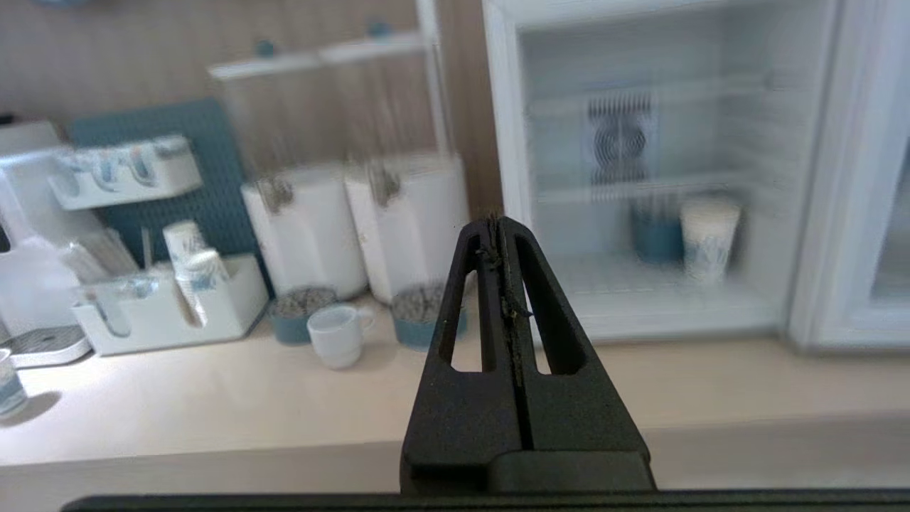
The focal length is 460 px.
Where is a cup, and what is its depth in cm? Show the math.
Position in the image: (333, 336)
Edges: (331, 306), (349, 367)
Size in pixels = √((349 - 331)² + (367 - 306)²) = 64 px
Real size ≈ 9.8 cm
Distance = focal length × real size / size in pixels = 460 × 9.8 / 64 = 70.4 cm
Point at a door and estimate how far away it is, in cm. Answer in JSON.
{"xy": [864, 214], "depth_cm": 49.0}
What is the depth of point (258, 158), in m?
0.802
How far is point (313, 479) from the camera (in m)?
0.586
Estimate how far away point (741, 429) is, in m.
0.514
